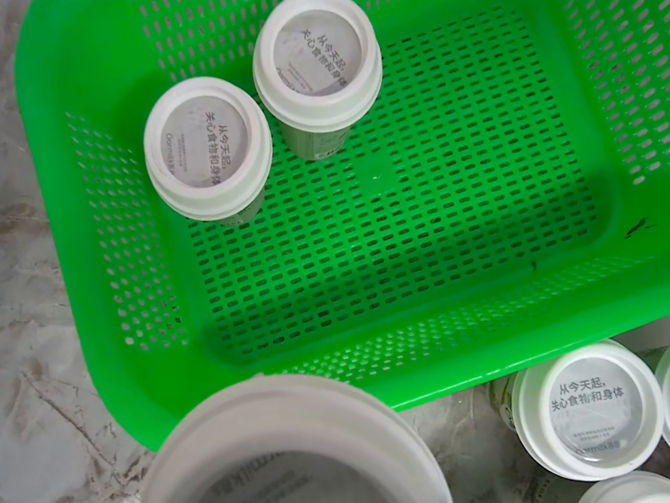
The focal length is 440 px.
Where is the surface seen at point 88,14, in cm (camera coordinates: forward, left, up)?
(23.4, 13.1, 11.6)

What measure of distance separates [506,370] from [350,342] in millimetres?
108

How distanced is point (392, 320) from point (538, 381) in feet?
0.317

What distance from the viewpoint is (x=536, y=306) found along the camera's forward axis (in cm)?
24.8

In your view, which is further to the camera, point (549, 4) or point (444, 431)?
point (549, 4)

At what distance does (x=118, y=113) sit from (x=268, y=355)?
0.569 feet

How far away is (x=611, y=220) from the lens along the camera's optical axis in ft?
1.047

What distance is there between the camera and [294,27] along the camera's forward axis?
24.7 cm

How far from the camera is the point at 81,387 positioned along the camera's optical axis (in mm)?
284

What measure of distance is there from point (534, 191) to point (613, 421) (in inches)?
5.89

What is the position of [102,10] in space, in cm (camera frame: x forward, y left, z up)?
(23.8, 12.6, 12.0)

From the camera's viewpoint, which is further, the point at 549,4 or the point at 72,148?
the point at 549,4

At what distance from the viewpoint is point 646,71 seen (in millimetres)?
290

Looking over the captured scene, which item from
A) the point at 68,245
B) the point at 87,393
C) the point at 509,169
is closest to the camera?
the point at 68,245

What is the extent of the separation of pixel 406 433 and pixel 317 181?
243 mm

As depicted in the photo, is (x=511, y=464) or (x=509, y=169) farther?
(x=509, y=169)

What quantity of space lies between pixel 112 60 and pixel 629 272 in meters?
0.308

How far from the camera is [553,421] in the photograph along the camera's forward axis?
0.227 metres

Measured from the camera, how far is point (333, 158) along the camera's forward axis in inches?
12.52

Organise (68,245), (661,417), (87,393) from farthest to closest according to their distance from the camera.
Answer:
(87,393) > (661,417) > (68,245)

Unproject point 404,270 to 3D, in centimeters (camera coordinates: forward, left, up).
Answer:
(30.7, -4.6, -1.4)

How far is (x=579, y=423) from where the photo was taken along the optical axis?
0.763ft

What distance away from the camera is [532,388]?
0.231 m
